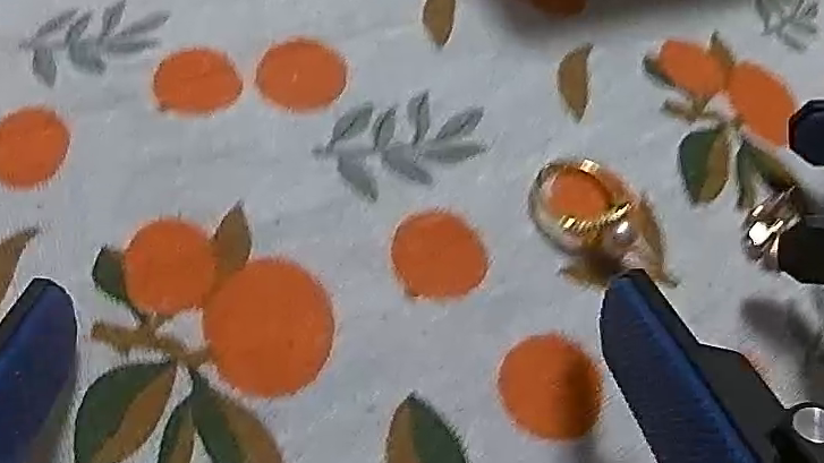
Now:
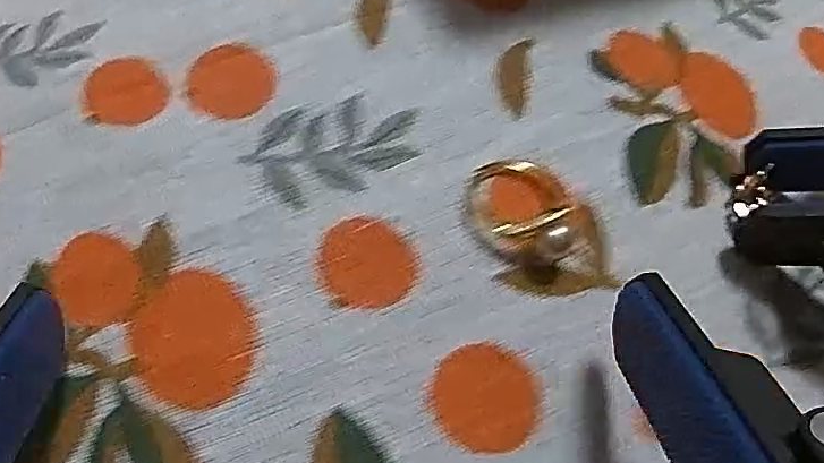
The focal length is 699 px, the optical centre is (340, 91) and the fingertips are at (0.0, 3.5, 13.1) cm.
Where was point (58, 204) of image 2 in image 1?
[128, 190]
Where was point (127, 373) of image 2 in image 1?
[203, 358]
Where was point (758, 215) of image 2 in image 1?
[804, 226]
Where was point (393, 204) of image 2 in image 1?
[461, 198]
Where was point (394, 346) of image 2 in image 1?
[465, 336]
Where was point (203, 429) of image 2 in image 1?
[279, 415]
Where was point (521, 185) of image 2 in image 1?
[584, 183]
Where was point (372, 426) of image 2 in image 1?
[445, 412]
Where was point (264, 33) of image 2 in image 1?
[332, 29]
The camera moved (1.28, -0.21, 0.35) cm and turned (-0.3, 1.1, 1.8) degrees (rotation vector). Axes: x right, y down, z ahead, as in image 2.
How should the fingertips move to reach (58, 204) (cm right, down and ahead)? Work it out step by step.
Same point in image 1: (128, 190)
Lens distortion: too large to triangulate
Depth ≈ 13.7 cm
Right of the camera ≈ -5.9 cm
Down from the camera ≈ 2.4 cm
From the fingertips = (right, down, depth) − fingertips = (-5.9, 2.4, 13.7) − (0.0, 3.5, 13.1) = (-5.9, -1.1, 0.6) cm
Would closing now pinch that exact spot? no
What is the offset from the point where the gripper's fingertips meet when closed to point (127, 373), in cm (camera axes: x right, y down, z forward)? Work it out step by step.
Same point in image 1: (203, 358)
Lens distortion: too large to triangulate
Depth ≈ 11.6 cm
Right of the camera ≈ -3.9 cm
Down from the camera ≈ 5.1 cm
From the fingertips = (right, down, depth) − fingertips = (-3.9, 5.1, 11.6) − (0.0, 3.5, 13.1) = (-3.9, 1.6, -1.5) cm
Would closing now pinch that exact spot? maybe
